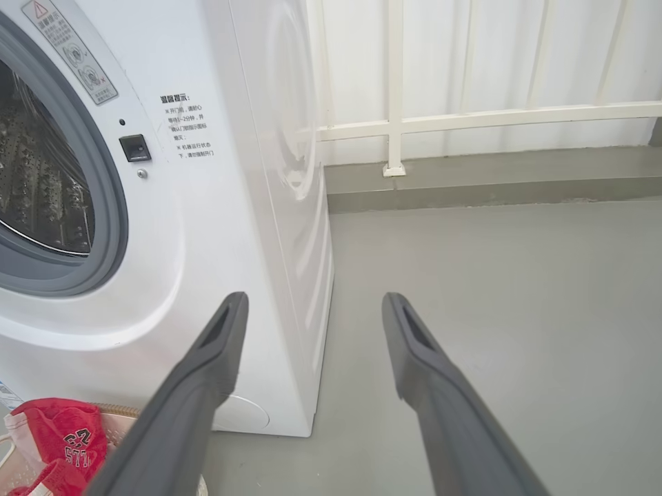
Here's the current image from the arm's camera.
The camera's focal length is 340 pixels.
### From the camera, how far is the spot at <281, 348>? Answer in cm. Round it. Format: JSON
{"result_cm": 39}

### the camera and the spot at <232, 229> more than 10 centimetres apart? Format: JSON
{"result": true}

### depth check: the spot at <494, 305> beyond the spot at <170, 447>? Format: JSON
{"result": true}

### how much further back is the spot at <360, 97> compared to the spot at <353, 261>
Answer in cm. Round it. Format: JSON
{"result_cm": 23}

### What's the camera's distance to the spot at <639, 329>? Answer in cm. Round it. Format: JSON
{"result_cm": 66}

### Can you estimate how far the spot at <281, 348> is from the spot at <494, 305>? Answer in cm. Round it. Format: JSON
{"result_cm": 56}

